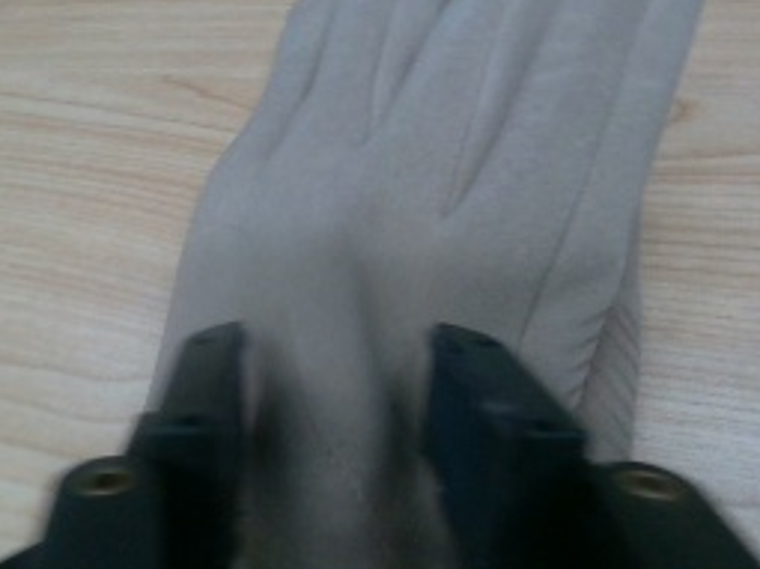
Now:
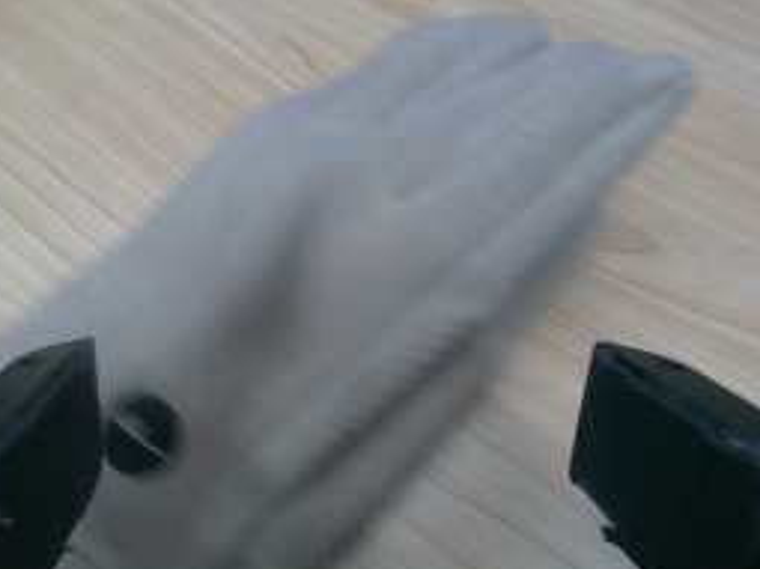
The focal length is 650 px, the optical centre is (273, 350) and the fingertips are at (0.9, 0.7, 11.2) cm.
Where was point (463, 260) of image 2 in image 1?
[560, 250]
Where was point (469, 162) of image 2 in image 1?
[503, 130]
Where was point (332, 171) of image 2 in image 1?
[348, 222]
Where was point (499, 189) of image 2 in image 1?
[560, 144]
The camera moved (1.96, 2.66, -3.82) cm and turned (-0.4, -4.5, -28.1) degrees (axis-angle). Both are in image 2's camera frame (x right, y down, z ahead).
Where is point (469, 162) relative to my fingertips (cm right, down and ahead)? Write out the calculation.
Same point in image 1: (503, 130)
Lens distortion: small
Without the rotation = (503, 130) rotated by (0.4, 4.5, 28.1) degrees = (643, 269)
Disparity in x = 643 - 469 = 174 px
Pixels from centre = 643 - 273 = 370 px
Depth = (focal length * move right - pixels from centre * move ahead) / disparity = (650 * 1.96 - 370 * (-3.82)) / 174 = (1274 - (-1413.4)) / 174 = 2687.4 / 174 = 15.4 cm
Right of the camera = (x - centre x) * depth / focal length = (469 - 273) * 15.4 / 650 = 4.6 cm
Down from the camera = (y - centre y) * depth / focal length = (162 - 350) * 15.4 / 650 = -4.5 cm
Offset = (right, down, depth) - fingertips = (4.6, -4.5, 15.4) - (0.9, 0.7, 11.2) = (3.7, -5.2, 4.2) cm
Between the fingers? no
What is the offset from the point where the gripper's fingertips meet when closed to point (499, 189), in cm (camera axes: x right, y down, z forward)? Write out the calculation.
Same point in image 1: (560, 144)
Lens distortion: small
Without the rotation = (560, 144) rotated by (0.4, 4.5, 28.1) degrees = (690, 310)
Disparity in x = 690 - 499 = 191 px
Pixels from centre = 690 - 273 = 417 px
Depth = (focal length * move right - pixels from centre * move ahead) / disparity = (650 * 1.96 - 417 * (-3.82)) / 191 = (1274 - (-1592.94)) / 191 = 2866.94 / 191 = 15.0 cm
Right of the camera = (x - centre x) * depth / focal length = (499 - 273) * 15.0 / 650 = 5.2 cm
Down from the camera = (y - centre y) * depth / focal length = (189 - 350) * 15.0 / 650 = -3.7 cm
Offset = (right, down, depth) - fingertips = (5.2, -3.7, 15.0) - (0.9, 0.7, 11.2) = (4.3, -4.4, 3.8) cm
Between the fingers? no
